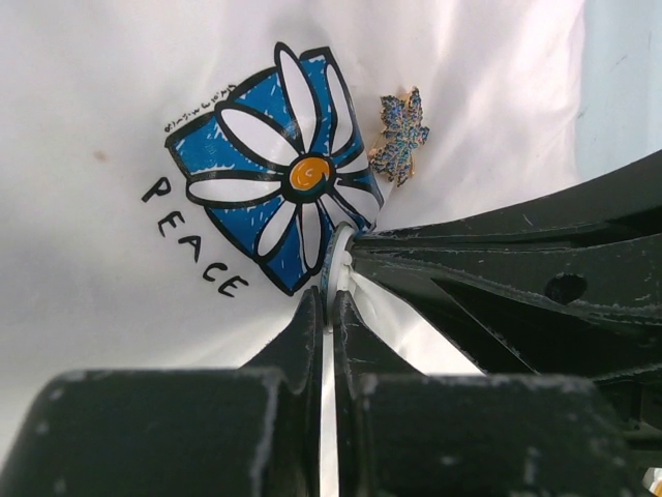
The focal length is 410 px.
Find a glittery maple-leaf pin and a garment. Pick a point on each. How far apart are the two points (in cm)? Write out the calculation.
Glittery maple-leaf pin: pixel (403, 135), depth ≈ 16.8 cm
Garment: pixel (101, 290), depth ≈ 11.7 cm
Gap across the image ≈ 11.4 cm
Depth gap = 16.8 − 11.7 = 5.1 cm
Total distance = √(gap across the image² + depth gap²) = √(11.4² + 5.1²) = 12.5 cm
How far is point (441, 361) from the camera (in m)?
0.22
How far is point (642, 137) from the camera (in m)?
0.33
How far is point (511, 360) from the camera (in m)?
0.13
